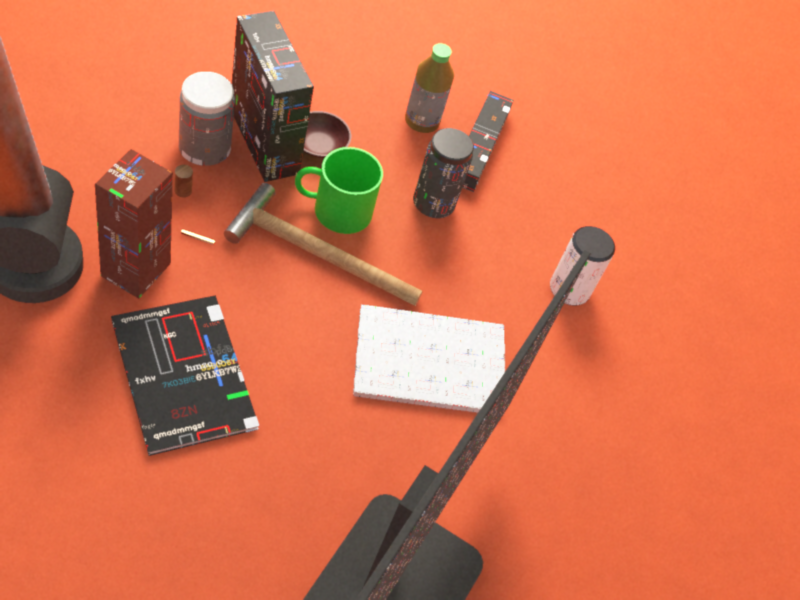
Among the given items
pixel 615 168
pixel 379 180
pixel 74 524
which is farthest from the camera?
pixel 615 168

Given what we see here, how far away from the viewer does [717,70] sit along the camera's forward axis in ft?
6.890

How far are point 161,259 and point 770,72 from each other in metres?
1.227

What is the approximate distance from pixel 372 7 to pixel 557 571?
1075mm

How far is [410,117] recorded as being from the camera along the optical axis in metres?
1.861

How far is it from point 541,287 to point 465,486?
14.60 inches

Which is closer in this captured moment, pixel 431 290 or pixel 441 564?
pixel 441 564

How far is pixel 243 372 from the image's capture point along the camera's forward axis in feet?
5.104

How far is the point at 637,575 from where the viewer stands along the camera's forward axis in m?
1.490

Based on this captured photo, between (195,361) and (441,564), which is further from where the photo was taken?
(195,361)

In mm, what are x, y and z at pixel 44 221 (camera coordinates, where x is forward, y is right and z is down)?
(1456, -461, -102)

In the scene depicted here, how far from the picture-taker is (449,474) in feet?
3.483

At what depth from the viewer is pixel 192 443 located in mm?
1480

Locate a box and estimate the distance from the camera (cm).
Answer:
[270, 95], 161.6 cm

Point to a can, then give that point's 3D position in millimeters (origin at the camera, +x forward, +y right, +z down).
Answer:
[593, 266], at (1638, 283, -49)

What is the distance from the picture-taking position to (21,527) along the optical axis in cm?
137.8

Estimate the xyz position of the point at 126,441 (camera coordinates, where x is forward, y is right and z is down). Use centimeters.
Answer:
(146.6, -35.8, 18.5)

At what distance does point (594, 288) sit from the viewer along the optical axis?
170.7 centimetres

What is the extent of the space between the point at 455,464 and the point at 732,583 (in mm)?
638
